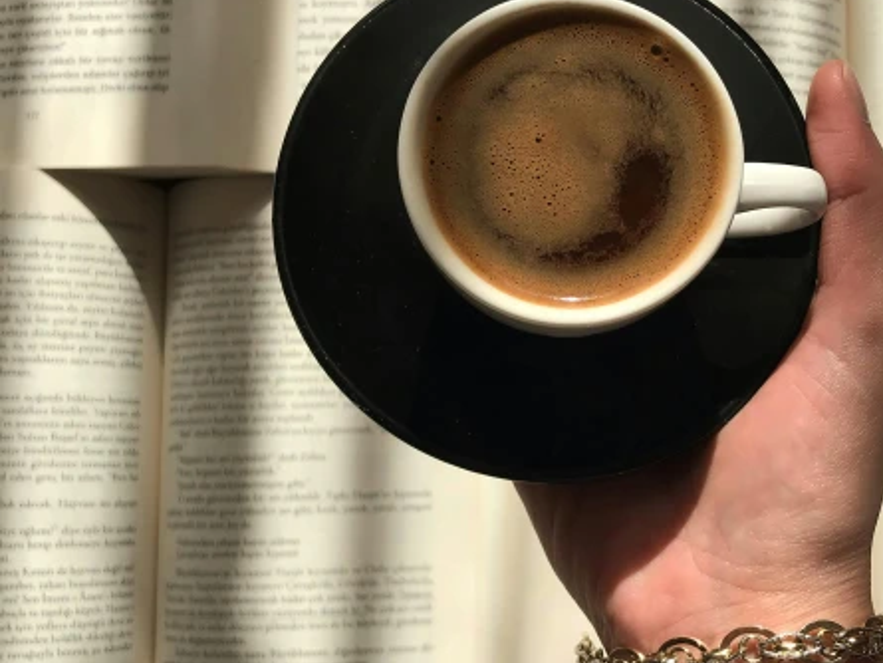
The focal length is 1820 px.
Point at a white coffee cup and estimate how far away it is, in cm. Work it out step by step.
Location: (733, 219)
Opposite edges: (399, 132), (812, 223)
Size in the image = √((812 − 399)² + (223 − 132)²) = 423 px
True size ≈ 8.8 cm
Distance from the camera = focal length × true size / size in the image = 1820 × 8.8 / 423 = 37.9 cm
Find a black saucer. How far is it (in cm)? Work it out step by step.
Location: (473, 352)
Opposite edges: (294, 122), (751, 396)
Size in the image = √((751 − 294)² + (396 − 122)²) = 533 px
True size ≈ 11.6 cm
Distance from the camera = focal length × true size / size in the image = 1820 × 11.6 / 533 = 39.6 cm
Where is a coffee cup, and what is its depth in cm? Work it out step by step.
Location: (544, 183)
Opposite edges: (401, 124), (822, 211)
Size in the image = √((822 − 401)² + (211 − 124)²) = 430 px
True size ≈ 9.1 cm
Distance from the camera = focal length × true size / size in the image = 1820 × 9.1 / 430 = 38.5 cm
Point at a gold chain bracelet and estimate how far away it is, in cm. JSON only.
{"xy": [735, 656], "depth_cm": 40.8}
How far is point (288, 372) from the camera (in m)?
0.548
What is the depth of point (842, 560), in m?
0.422
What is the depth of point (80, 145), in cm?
54.9
